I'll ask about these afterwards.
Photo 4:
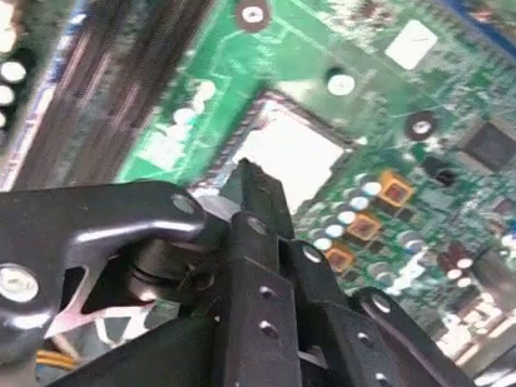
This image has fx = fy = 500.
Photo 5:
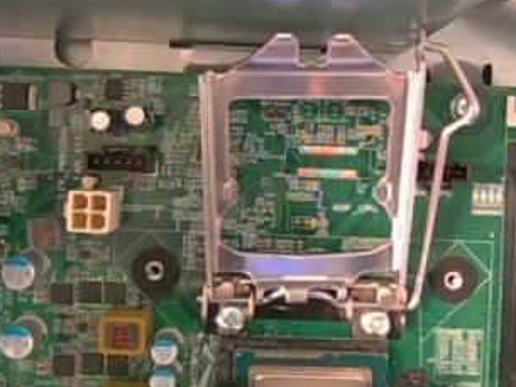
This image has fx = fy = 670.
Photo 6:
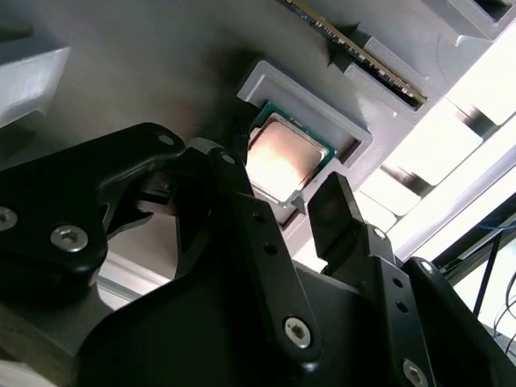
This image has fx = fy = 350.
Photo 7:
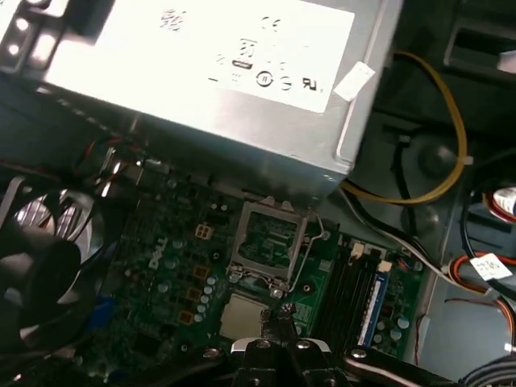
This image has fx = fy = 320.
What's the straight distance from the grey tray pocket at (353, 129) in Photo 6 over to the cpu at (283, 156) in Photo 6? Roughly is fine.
3 cm
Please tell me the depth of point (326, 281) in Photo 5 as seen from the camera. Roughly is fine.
16 cm
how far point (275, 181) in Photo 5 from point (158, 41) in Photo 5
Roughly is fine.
5 cm
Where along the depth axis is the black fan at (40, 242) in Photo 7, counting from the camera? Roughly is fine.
16 cm
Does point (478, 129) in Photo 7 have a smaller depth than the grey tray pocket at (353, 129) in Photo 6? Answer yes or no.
no
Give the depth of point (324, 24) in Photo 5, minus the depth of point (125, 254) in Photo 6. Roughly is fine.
-6 cm
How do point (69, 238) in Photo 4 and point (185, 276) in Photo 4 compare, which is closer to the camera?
point (69, 238) in Photo 4
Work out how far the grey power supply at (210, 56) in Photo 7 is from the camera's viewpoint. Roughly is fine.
13 cm
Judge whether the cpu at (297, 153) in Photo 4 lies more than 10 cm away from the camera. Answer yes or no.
yes
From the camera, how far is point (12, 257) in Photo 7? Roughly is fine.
14 cm
